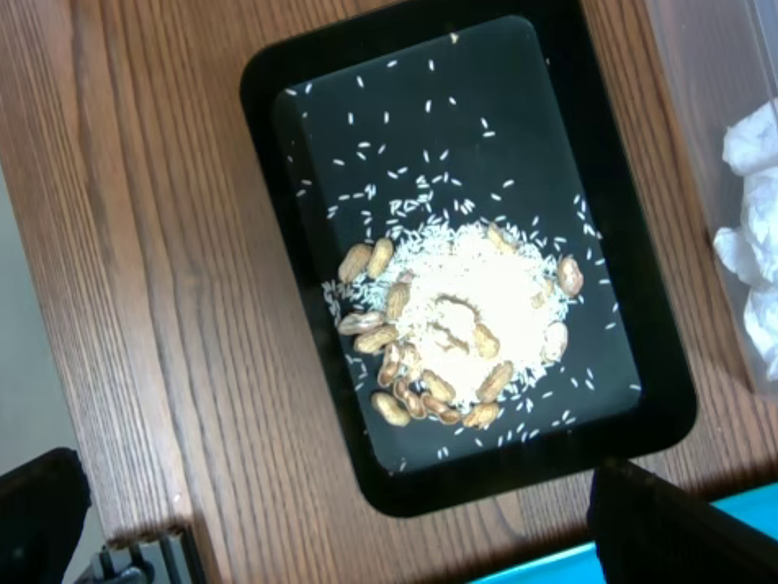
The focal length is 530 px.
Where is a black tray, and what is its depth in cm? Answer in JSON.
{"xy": [518, 71], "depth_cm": 31.7}
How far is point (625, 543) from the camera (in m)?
0.085
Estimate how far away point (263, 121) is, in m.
0.322
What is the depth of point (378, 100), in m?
0.323
